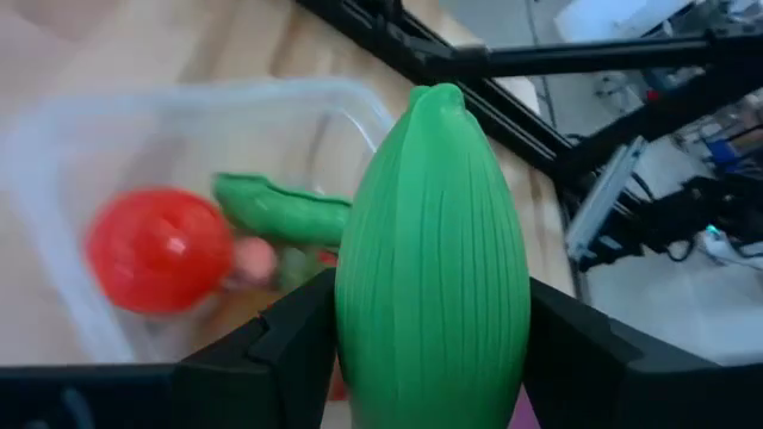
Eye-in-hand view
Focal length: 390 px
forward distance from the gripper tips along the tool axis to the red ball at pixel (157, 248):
5.1 cm
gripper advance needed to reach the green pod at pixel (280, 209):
10.8 cm
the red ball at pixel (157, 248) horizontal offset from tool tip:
10.7 cm left
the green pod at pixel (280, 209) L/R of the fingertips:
left
